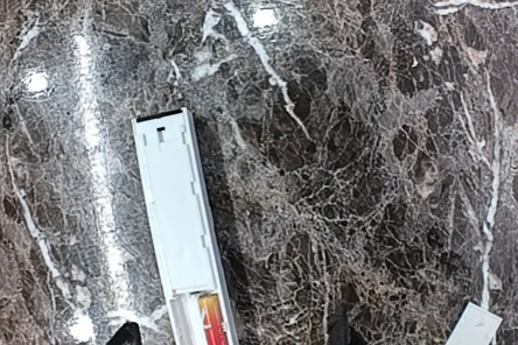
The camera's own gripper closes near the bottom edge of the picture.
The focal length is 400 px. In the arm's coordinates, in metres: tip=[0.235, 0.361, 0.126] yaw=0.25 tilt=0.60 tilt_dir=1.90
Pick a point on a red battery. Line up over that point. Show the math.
Red battery: at (214, 324)
Where the gripper would land: (247, 268)
Gap right in the picture ≈ -0.016 m
Gap up in the picture ≈ -0.025 m
Picture right, in the arm's axes = (cos(yaw), sin(yaw)) = (cos(0.25), sin(0.25)) = (0.969, 0.247)
Picture up, in the arm's axes = (-sin(yaw), cos(yaw)) = (-0.247, 0.969)
Move = gap right * picture right + gap up * picture up = -0.016 * (0.969, 0.247) + (-0.025) * (-0.247, 0.969) = (-0.009, -0.028) m
Goal = tip + move = (0.235, 0.361) + (-0.009, -0.028) = (0.226, 0.333) m
Distance to move = sqrt((-0.009)^2 + (-0.028)^2) = 0.029 m
Lined up to begin with (within 0.02 m)? 0.029 >= 0.02, so no
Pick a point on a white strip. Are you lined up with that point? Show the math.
White strip: at (475, 329)
Where the gripper would land: (247, 268)
Gap right in the picture ≈ 0.134 m
Gap up in the picture ≈ -0.045 m
Picture right, in the arm's axes = (cos(yaw), sin(yaw)) = (cos(0.25), sin(0.25)) = (0.969, 0.247)
Picture up, in the arm's axes = (-sin(yaw), cos(yaw)) = (-0.247, 0.969)
Move = gap right * picture right + gap up * picture up = 0.134 * (0.969, 0.247) + (-0.045) * (-0.247, 0.969) = (0.141, -0.011) m
Goal = tip + move = (0.235, 0.361) + (0.141, -0.011) = (0.376, 0.350) m
Distance to move = sqrt(0.141^2 + (-0.011)^2) = 0.141 m
Lined up (within 0.02 m)? 0.141 >= 0.02, so no
